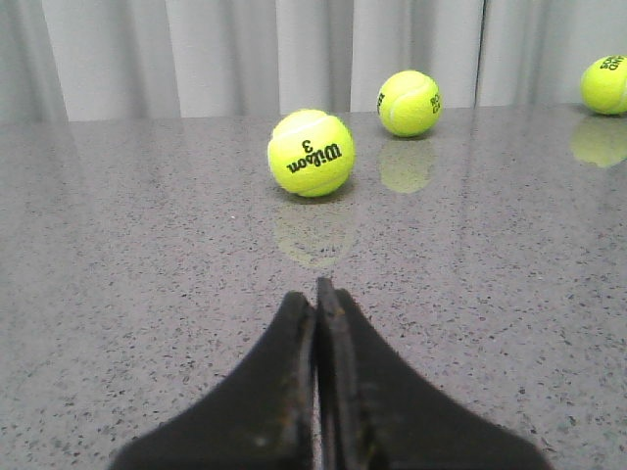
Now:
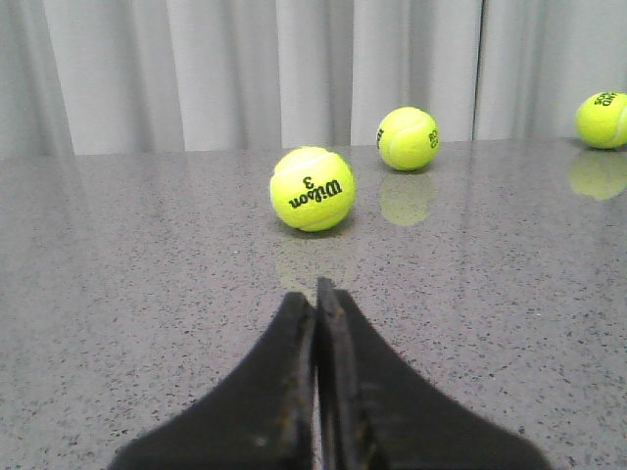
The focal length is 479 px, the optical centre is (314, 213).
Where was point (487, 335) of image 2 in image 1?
[488, 298]
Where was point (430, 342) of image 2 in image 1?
[430, 305]
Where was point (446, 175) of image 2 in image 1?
[447, 141]
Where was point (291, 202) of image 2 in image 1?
[289, 166]
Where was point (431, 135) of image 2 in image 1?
[433, 100]
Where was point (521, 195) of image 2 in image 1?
[524, 160]
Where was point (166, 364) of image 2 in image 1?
[163, 327]
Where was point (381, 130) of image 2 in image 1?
[382, 95]
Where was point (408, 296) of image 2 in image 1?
[407, 260]
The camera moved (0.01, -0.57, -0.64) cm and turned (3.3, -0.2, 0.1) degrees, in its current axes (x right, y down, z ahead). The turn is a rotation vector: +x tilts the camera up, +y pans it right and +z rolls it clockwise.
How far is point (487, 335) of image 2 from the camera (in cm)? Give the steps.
Same point in image 1: (488, 298)
Lens distortion: small
Corrected for the turn = (488, 298) rotated by (-3.3, 0.2, -0.1) degrees = (492, 327)
Disparity in y = 327 - 335 = -8 px, too small to triangulate
Estimated depth ≈ 25.8 cm
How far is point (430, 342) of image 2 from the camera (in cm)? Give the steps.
Same point in image 1: (430, 305)
Lens distortion: small
Corrected for the turn = (430, 305) rotated by (-3.3, 0.2, -0.1) degrees = (433, 334)
Disparity in y = 334 - 342 = -8 px, too small to triangulate
Estimated depth ≈ 25.6 cm
